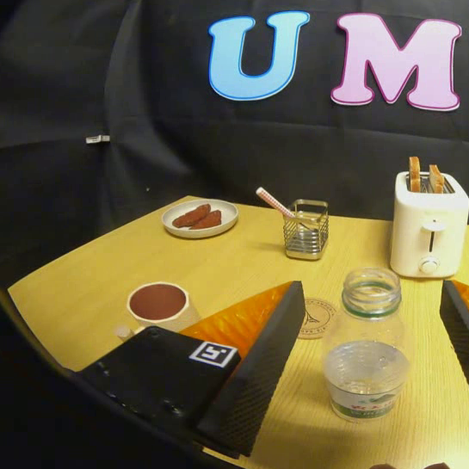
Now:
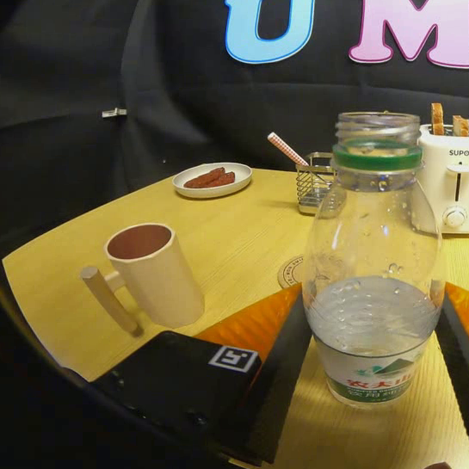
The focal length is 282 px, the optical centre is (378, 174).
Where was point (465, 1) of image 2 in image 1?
[447, 40]
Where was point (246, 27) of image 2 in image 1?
[230, 61]
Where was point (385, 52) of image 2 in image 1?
[367, 94]
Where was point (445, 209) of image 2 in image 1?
[420, 259]
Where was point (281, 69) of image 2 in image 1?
[264, 107]
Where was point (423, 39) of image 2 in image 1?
[404, 80]
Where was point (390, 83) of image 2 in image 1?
[370, 124]
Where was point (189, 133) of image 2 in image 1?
[172, 164]
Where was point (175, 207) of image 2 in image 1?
[167, 247]
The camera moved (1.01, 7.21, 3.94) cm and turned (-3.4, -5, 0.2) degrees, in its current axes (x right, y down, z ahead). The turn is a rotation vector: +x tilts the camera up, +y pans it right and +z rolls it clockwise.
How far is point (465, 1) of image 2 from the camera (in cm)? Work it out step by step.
In image 1: (447, 40)
Lens distortion: too large to triangulate
Depth by eye ≈ 58.7 cm
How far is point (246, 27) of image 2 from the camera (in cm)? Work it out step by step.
In image 1: (230, 61)
Lens distortion: too large to triangulate
Depth by eye ≈ 64.5 cm
